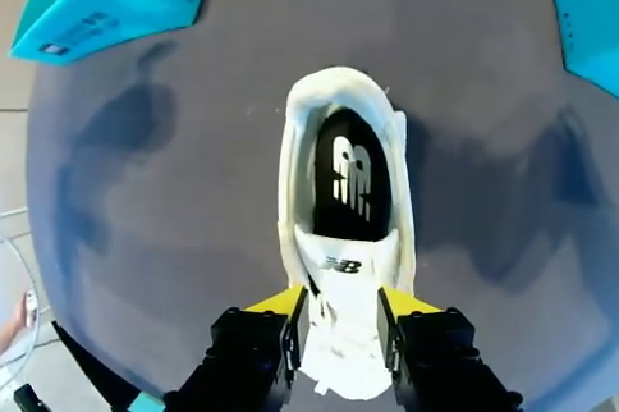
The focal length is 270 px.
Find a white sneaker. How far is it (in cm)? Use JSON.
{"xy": [344, 196], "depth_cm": 19.6}
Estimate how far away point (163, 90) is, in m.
0.234
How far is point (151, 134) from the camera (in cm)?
24.2
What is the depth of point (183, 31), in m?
0.223
